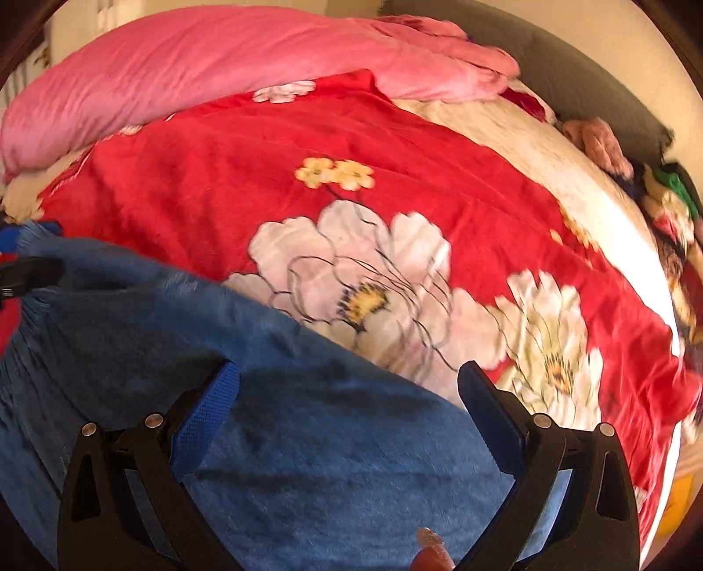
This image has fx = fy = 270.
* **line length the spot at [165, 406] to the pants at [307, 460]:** 6.2 centimeters
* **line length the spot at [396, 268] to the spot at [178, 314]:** 11.4 centimeters
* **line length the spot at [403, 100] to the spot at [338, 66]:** 15.8 centimeters
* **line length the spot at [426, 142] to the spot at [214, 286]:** 24.9 centimeters
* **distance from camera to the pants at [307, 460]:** 9.1 centimeters
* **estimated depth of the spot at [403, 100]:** 41.9 centimeters
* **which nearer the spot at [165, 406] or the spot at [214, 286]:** the spot at [165, 406]
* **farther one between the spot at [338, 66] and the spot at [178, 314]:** the spot at [338, 66]
